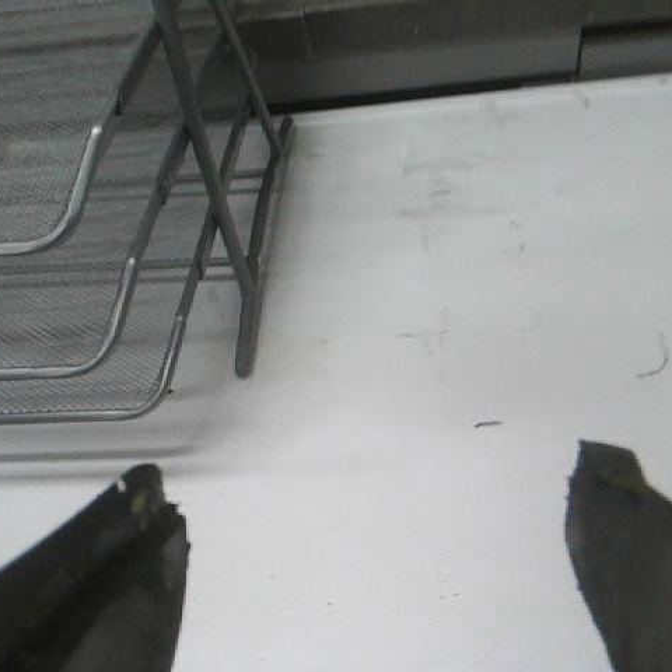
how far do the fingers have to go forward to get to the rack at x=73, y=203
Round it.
20 centimeters ahead.
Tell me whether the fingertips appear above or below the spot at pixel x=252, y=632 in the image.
The fingertips appear above the spot at pixel x=252, y=632 in the image.
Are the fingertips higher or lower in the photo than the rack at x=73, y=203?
In the photo, the fingertips appear lower than the rack at x=73, y=203.
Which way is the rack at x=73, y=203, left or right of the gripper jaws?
Left, judging by the image.
